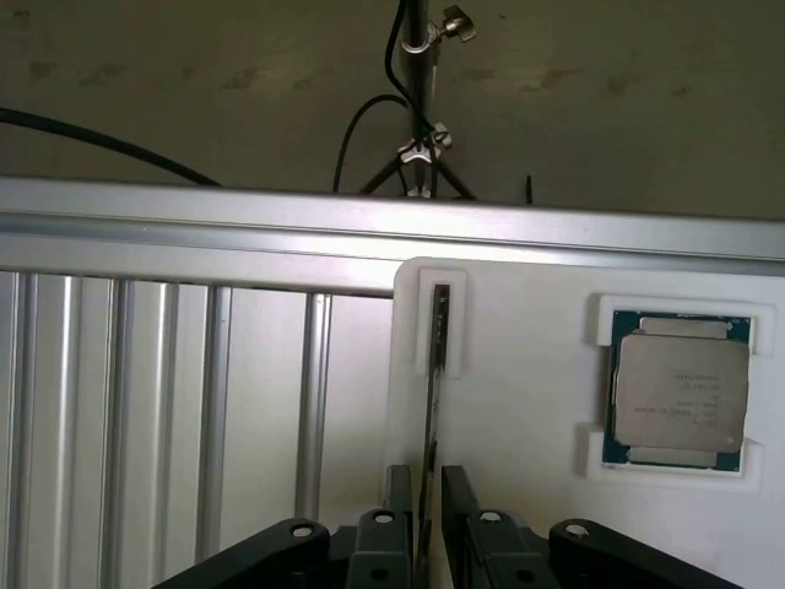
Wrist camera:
Question: Estimate the square silver processor chip's real width, not how big it looks in the image. Report lengths in centimeters.
Answer: 4.3 centimetres

Question: Could you estimate how far the square silver processor chip is from the camera in centimeters?
Answer: 15.9 centimetres

